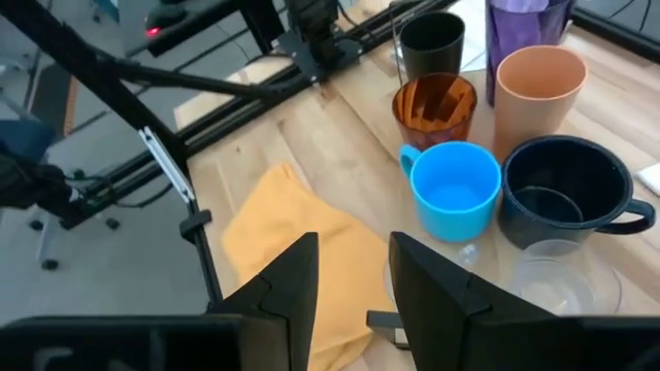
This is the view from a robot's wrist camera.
Question: Estimate the distance from the camera to the blue mug @ (454, 191). Answer in a sentence.
Answer: Judging by eye, the blue mug @ (454, 191) is 16.0 inches from the camera.

Question: how far away is the surface at (528, 128) from the camera in this shot
Answer in a sentence.
Answer: The surface at (528, 128) has a depth from the camera of 13.9 inches.

Question: does the surface at (386, 292) sit closer to the lens than the surface at (289, 132) does
Answer: Yes.

Question: Give me the depth of the surface at (168, 48). Answer in a sentence.
Answer: The estimated depth of the surface at (168, 48) from the camera is 37.0 inches.

Question: The surface at (168, 48) and the blue mug @ (454, 191): distance? Answer in a sentence.
Answer: The vector from the surface at (168, 48) to the blue mug @ (454, 191) has a length of 35.3 inches.

